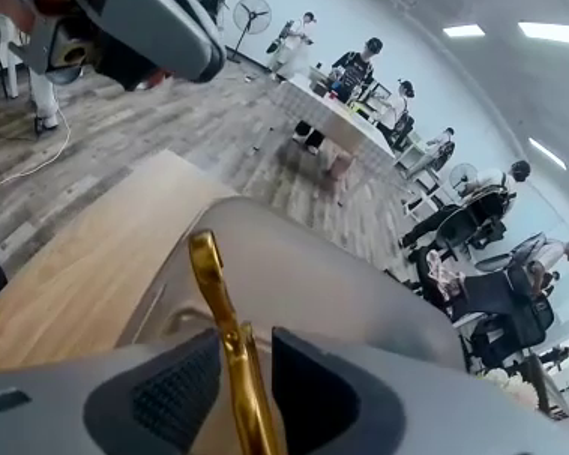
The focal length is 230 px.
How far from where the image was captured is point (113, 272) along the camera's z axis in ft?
0.911

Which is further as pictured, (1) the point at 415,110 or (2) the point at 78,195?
(1) the point at 415,110

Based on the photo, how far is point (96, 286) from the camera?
0.253m

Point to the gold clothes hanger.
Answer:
[236,398]

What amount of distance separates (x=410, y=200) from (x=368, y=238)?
2.349m

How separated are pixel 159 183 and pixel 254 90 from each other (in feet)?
12.045

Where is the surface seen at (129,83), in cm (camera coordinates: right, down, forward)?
(-11.8, -11.6, 13.4)

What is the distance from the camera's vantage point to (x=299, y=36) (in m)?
3.637

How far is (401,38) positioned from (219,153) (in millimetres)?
4467

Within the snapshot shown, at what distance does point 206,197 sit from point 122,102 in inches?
78.58

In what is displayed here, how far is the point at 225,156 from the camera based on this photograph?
1.898 meters

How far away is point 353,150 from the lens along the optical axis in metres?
2.011

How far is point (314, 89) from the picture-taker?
193.5 centimetres

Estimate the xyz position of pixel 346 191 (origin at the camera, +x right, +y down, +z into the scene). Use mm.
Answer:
(760, -437, 2764)

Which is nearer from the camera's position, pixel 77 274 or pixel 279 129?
pixel 77 274

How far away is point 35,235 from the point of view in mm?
722

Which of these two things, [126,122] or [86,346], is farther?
[126,122]

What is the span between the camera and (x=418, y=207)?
3710 millimetres
